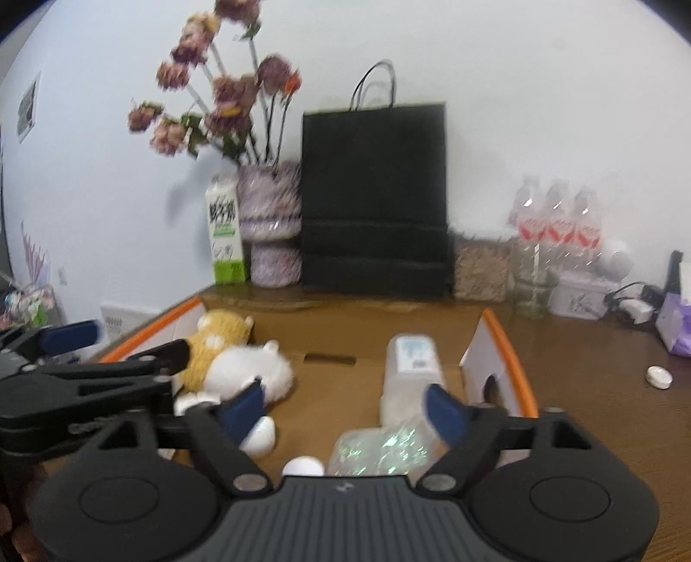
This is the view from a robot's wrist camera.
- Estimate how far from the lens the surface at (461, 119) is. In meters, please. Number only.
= 0.498
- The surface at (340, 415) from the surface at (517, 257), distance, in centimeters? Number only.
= 39.1
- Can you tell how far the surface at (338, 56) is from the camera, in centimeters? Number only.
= 50.4
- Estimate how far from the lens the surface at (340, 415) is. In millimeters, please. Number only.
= 277
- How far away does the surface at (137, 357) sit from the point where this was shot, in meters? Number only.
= 0.129
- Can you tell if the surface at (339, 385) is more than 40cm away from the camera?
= no
